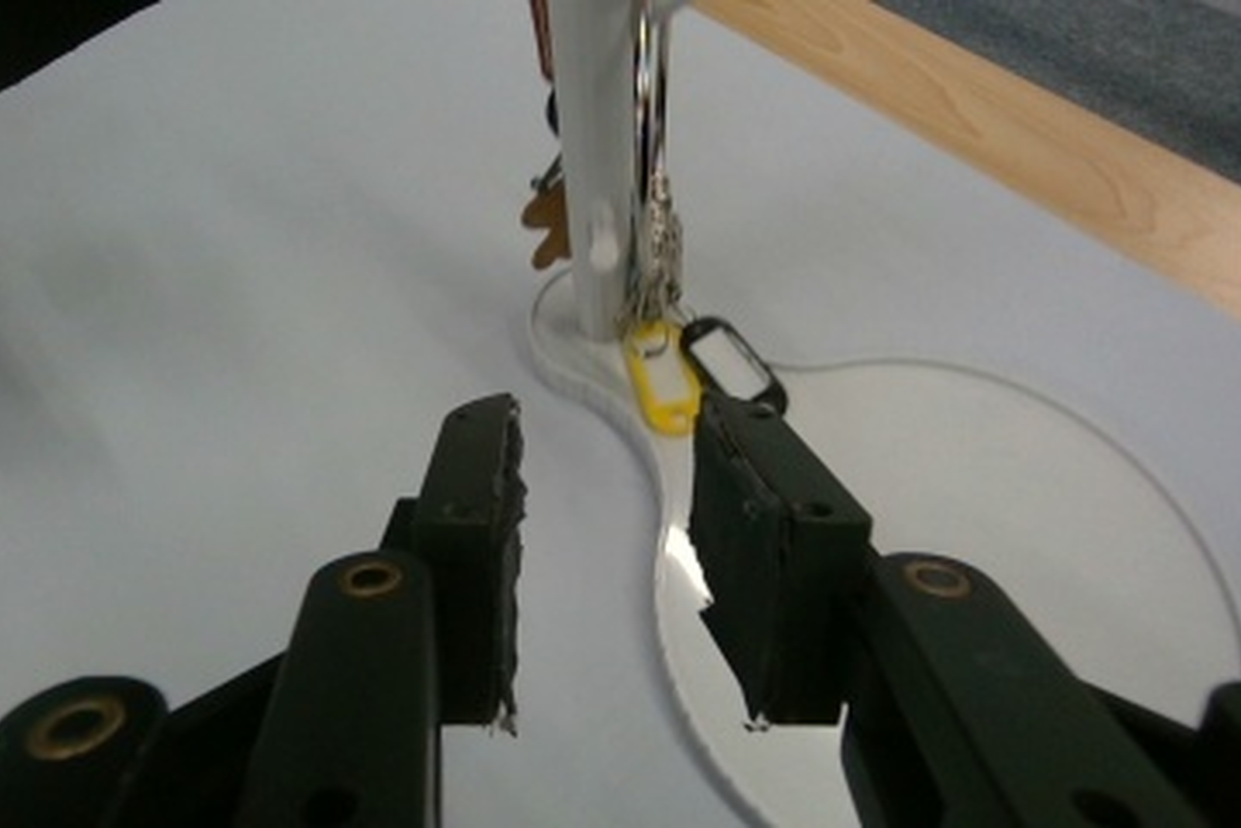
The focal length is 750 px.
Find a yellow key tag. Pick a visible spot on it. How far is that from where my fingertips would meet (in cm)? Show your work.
Where the fingertips would meet: pixel (602, 457), depth ~ 11.2 cm
Yellow key tag: pixel (663, 377), depth ~ 27.2 cm
Forward = object depth - fingertip depth = 27.2 - 11.2 = 16.0 cm
Right of the fingertips ~ 3.5 cm
Down from the fingertips ~ -1.9 cm
Total distance = sqrt(forward**2 + right**2 + down**2) = sqrt(16.0**2 + 3.5**2 + (-1.9)**2) = 16.5 cm
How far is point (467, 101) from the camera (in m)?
0.367
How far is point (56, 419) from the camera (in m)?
0.305
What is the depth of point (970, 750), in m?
0.051
